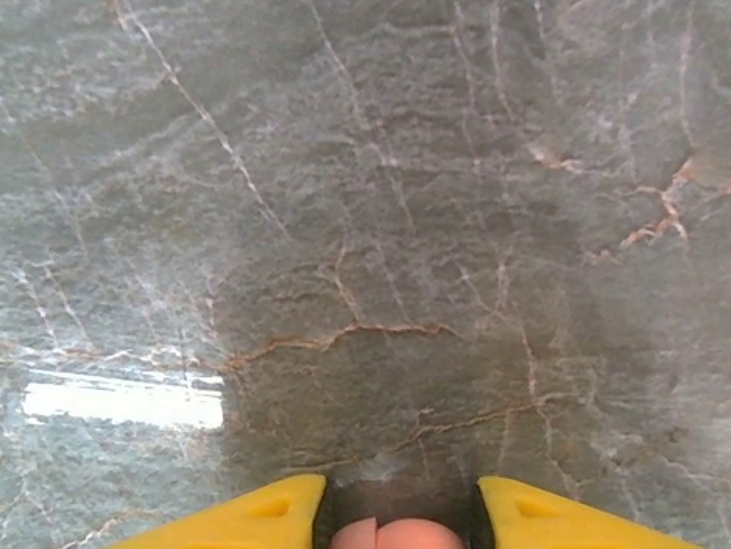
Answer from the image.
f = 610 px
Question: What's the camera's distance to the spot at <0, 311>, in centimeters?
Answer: Somewhere near 8.7 cm.

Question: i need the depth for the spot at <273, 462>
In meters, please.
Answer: Around 0.092 m.

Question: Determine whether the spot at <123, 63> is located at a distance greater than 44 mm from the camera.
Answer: yep

